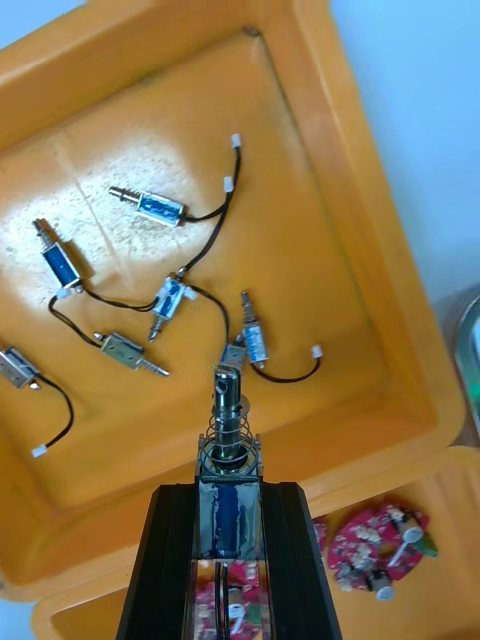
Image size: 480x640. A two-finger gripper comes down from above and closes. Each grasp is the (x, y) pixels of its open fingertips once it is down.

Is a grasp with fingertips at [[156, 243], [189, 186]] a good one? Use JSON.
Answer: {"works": true}

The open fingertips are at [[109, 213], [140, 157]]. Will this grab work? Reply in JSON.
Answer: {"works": false, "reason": "slips"}

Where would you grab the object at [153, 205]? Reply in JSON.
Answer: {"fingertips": [[153, 231], [164, 183]]}

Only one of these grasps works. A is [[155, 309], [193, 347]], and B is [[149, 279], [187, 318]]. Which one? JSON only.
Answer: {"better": "B", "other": "finger_hits_object"}

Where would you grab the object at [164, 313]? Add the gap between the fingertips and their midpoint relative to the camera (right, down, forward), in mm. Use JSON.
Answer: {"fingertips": [[143, 281], [185, 323]], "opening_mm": 43, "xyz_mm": [-47, -6, 285]}

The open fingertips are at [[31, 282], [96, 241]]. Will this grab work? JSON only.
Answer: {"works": true}

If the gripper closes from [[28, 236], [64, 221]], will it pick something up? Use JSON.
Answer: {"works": false, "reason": "slips"}

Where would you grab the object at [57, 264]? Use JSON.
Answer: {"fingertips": [[37, 265], [79, 241]]}

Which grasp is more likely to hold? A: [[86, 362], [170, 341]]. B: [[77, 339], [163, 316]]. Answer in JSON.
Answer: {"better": "A", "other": "slips"}

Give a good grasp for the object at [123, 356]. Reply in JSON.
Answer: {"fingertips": [[127, 373], [150, 336]]}

